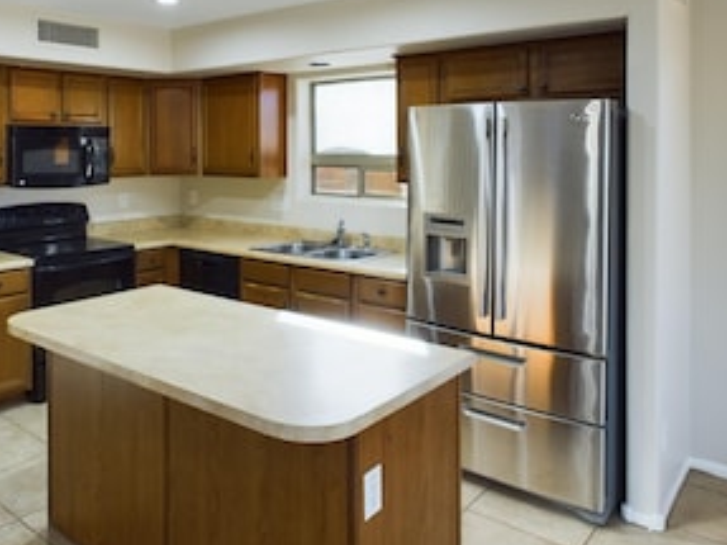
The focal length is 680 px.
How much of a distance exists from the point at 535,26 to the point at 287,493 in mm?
2347

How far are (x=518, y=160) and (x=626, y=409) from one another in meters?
1.15

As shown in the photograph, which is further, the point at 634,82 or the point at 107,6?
the point at 107,6

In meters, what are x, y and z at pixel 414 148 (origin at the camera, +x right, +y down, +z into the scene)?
(0.23, -0.64, 3.44)

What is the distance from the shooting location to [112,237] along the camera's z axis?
506 centimetres

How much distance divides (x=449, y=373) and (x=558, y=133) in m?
1.35

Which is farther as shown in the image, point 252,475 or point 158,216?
point 158,216

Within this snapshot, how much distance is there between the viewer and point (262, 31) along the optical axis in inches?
164

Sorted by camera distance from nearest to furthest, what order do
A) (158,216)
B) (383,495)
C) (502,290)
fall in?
(383,495) < (502,290) < (158,216)

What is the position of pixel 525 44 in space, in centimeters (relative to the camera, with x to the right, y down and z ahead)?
(80, -119, 354)

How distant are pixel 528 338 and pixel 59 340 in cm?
202

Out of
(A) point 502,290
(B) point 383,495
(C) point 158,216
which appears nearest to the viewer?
(B) point 383,495

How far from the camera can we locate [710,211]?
3.59 metres

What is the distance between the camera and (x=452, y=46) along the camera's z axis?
12.2 ft

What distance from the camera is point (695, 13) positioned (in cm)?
344

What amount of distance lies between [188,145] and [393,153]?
1656mm

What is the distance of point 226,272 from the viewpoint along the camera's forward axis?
466 centimetres

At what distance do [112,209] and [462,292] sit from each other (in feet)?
10.1

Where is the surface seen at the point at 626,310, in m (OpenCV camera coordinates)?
(1.08, 0.13, 3.21)

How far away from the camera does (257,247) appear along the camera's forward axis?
15.9 ft

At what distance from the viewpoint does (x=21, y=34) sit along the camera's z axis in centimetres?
360

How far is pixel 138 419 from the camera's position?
2.39m
